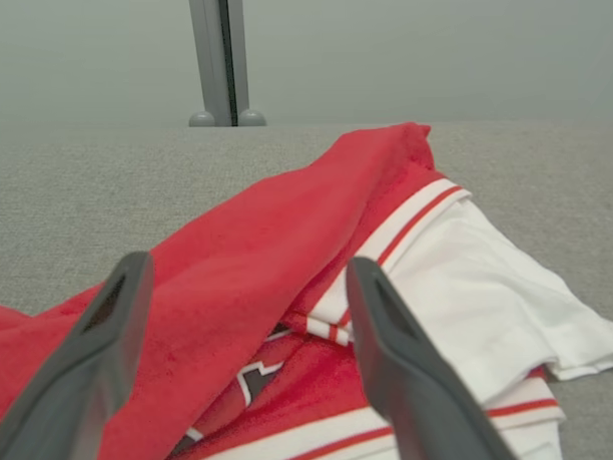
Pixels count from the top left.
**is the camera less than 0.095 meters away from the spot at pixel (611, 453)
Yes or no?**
No.

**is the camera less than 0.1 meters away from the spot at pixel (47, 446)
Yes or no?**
Yes.

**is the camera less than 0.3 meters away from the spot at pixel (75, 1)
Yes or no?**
No.

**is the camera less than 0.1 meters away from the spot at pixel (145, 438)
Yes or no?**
No.

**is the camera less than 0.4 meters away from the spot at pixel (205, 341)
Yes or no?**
Yes.

